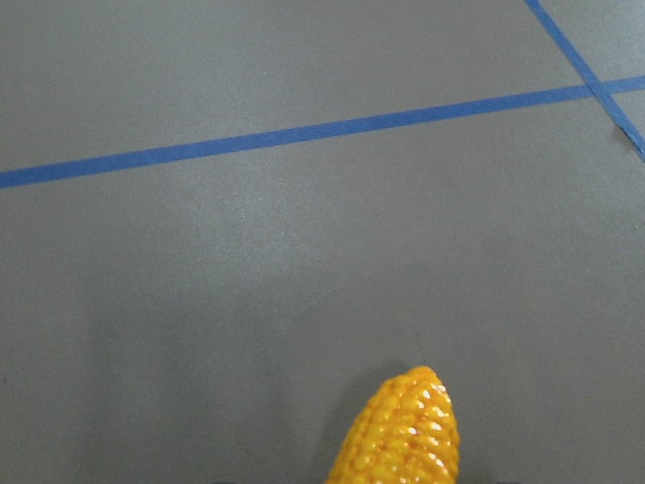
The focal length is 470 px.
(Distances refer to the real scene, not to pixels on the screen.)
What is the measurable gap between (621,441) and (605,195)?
128 millimetres

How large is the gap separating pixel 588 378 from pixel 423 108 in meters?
0.165

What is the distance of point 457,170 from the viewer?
0.252 meters

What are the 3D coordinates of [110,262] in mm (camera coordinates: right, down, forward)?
(-96, 10, 210)

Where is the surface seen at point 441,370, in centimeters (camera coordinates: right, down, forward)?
(5.1, 5.5, 19.8)

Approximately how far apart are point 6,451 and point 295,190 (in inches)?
6.33

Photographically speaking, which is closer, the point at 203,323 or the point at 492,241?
the point at 203,323

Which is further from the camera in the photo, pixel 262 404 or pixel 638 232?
pixel 638 232

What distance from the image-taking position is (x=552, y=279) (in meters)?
0.223

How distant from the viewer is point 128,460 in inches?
6.78

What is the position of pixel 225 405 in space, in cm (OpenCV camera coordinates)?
(-3.9, 6.6, 18.4)

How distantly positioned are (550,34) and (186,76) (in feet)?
0.798

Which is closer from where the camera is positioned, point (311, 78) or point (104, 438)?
point (104, 438)

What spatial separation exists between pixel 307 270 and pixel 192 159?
0.284 ft

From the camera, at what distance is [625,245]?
9.31 inches

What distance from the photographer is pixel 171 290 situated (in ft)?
0.676

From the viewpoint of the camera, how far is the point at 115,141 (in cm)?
24.4

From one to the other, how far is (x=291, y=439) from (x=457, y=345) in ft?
0.265

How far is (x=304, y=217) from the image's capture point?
23.0 cm

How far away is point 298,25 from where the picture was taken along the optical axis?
30.0 centimetres

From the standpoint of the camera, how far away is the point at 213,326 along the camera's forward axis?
200mm

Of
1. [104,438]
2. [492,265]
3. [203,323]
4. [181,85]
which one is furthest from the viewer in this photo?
[181,85]

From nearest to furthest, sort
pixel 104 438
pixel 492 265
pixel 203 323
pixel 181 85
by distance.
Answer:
pixel 104 438
pixel 203 323
pixel 492 265
pixel 181 85
